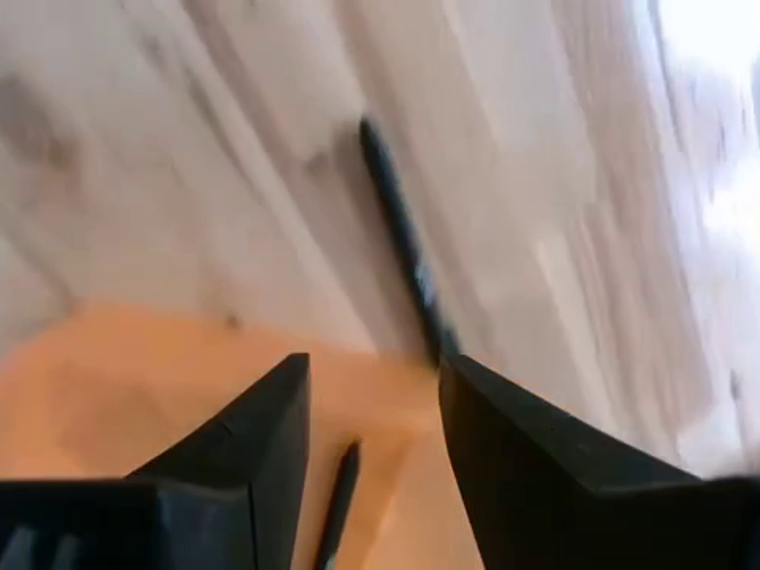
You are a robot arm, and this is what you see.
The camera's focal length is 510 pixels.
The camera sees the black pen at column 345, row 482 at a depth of twenty-five centimetres.
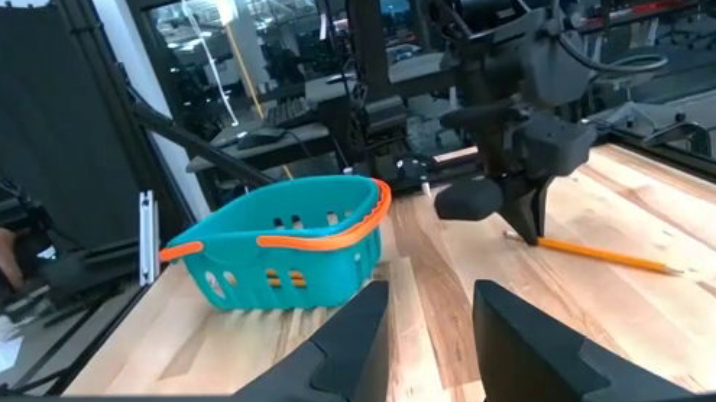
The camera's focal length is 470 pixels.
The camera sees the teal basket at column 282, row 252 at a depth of forty-six centimetres.
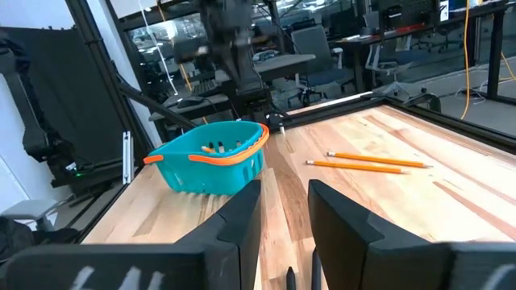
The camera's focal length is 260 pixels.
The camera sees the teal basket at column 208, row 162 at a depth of forty-four centimetres.
